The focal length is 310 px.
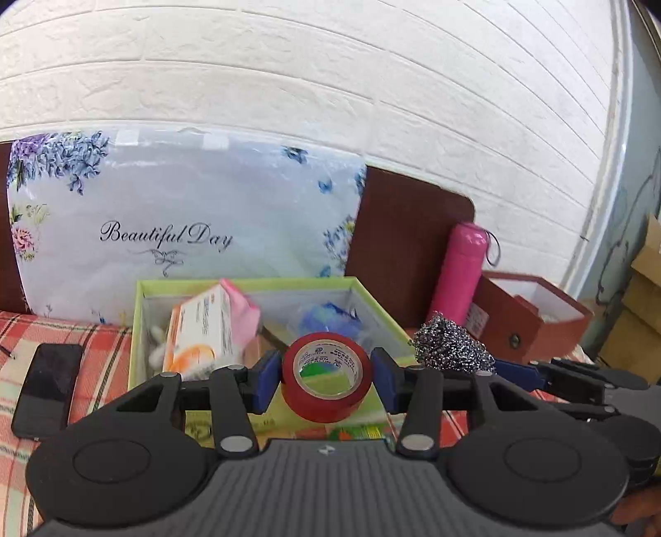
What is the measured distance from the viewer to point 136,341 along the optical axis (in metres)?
0.228

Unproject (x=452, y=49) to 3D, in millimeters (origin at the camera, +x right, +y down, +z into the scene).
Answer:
(188, -341, 331)

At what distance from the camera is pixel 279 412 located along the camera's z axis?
0.249 m

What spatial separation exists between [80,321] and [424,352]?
0.440 m

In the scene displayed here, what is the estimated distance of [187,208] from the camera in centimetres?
32.3

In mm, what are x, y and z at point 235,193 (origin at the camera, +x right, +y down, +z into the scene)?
(-105, -99, 334)

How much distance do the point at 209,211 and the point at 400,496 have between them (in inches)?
13.60

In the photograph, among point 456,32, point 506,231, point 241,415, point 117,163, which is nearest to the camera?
point 241,415

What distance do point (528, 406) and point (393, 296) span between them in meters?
0.409

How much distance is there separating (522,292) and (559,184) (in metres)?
0.271

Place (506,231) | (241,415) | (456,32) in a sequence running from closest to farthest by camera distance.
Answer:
(241,415)
(456,32)
(506,231)

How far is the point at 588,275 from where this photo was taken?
67.5 centimetres

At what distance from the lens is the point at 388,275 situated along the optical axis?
452 millimetres

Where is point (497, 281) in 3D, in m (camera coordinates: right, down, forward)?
(0.352, 0.004, 0.560)

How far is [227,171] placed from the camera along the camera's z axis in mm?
320

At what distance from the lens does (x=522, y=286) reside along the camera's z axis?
0.608 m

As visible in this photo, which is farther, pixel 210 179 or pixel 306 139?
pixel 306 139

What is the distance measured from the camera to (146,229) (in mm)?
318

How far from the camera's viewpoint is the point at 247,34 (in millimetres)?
265

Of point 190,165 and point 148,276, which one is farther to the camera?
point 148,276

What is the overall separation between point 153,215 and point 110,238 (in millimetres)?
67

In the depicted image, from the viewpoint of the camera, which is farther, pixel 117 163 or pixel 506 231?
pixel 506 231

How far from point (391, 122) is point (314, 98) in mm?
111
